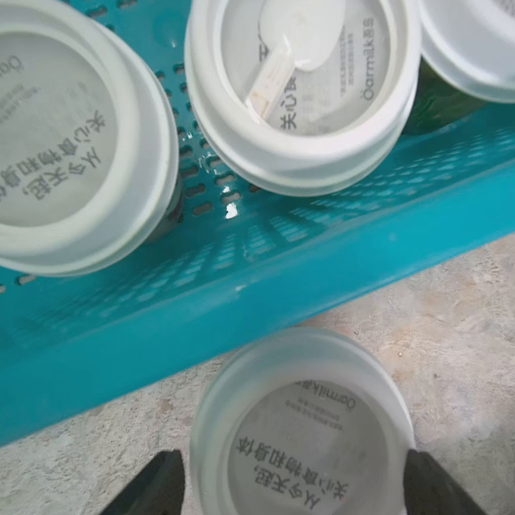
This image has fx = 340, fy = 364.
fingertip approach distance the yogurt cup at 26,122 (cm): 3.5
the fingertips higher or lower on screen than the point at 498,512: higher
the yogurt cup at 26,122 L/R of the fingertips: left
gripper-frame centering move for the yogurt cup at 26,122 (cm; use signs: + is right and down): (-7.3, -8.1)
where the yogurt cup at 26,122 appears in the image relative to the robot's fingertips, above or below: above
